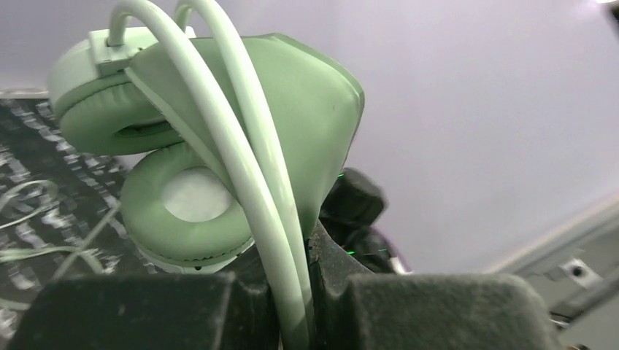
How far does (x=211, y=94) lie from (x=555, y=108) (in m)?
0.762

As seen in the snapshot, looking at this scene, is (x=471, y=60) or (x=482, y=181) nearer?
(x=471, y=60)

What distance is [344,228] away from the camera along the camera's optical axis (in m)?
0.409

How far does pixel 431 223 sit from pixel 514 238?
0.612 feet

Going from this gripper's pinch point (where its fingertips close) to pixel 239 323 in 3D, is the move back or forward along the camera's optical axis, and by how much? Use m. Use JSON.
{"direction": "back", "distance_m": 0.106}

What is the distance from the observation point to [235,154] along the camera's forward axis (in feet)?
0.224

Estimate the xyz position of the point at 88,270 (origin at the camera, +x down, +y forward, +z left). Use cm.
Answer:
(16.4, 55.1, 38.0)

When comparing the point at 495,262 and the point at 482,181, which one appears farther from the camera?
the point at 495,262

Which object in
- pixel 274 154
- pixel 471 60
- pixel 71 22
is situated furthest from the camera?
pixel 71 22

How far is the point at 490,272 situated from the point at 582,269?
6.61 inches

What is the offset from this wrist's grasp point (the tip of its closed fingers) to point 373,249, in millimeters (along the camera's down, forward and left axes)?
(75, 263, -93)

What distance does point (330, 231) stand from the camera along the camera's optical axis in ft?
1.354

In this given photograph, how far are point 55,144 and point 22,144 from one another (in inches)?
2.44

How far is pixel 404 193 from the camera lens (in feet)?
2.346

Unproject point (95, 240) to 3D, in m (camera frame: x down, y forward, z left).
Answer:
(0.120, 0.597, 0.399)

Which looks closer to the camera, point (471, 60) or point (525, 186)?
point (471, 60)

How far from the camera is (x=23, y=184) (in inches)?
22.15

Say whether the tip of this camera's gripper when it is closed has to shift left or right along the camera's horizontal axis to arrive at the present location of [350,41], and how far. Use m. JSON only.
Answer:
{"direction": "right", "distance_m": 0.097}

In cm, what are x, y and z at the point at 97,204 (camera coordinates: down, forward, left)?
(5.5, 65.3, 43.1)

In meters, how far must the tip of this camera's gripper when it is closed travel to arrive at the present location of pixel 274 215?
0.080

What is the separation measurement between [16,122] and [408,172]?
82.7 cm

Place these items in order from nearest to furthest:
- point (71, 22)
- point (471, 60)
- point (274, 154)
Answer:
1. point (274, 154)
2. point (471, 60)
3. point (71, 22)

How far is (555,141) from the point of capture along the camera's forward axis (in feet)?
2.091

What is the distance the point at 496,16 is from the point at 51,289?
28.79 inches

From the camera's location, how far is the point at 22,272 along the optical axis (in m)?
0.476

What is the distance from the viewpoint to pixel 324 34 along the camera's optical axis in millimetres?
641

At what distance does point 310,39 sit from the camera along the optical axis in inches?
25.44
